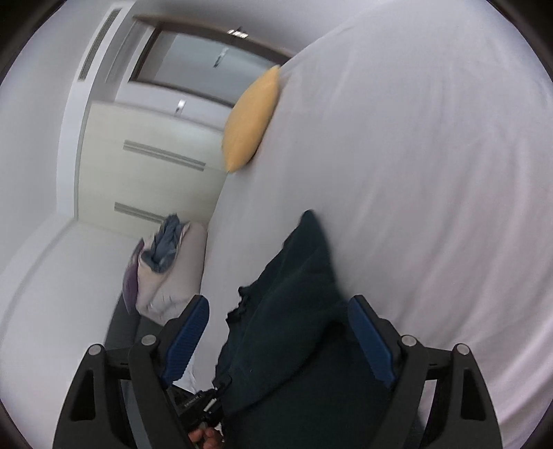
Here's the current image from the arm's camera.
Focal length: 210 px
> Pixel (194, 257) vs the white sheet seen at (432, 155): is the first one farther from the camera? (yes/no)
Yes
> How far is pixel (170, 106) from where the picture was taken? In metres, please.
I'd estimate 2.076 m.
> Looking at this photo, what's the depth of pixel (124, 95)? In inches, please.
Estimated at 69.1 in.
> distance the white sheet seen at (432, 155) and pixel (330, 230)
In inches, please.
5.0 in
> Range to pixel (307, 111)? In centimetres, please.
I'd say 36.6 cm.
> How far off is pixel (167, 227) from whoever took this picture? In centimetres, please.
Estimated at 139.5 cm.
